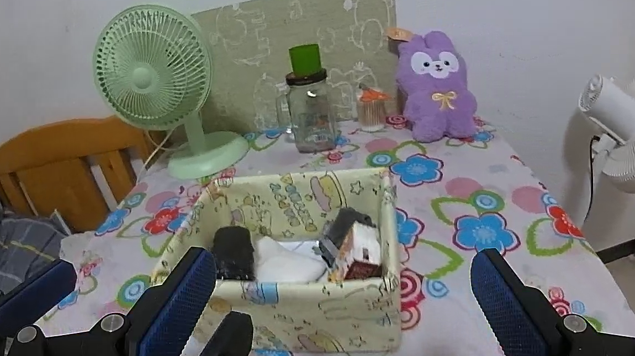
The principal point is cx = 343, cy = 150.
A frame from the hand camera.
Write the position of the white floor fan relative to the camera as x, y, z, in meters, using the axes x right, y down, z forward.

0.623, -0.055, 0.531

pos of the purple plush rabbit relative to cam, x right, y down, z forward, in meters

0.165, -0.127, 0.572

